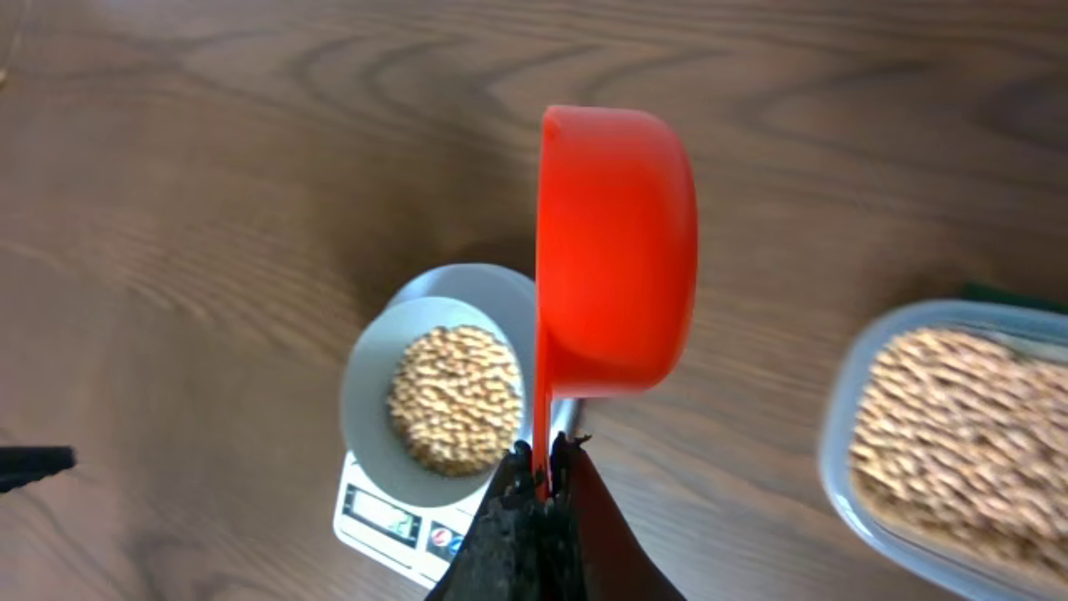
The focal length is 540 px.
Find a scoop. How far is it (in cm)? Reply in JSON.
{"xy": [618, 202], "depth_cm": 9.2}
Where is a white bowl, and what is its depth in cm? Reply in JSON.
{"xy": [406, 481], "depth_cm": 32.3}
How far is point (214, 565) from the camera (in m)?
0.453
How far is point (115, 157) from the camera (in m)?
0.585
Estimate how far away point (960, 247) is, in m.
0.294
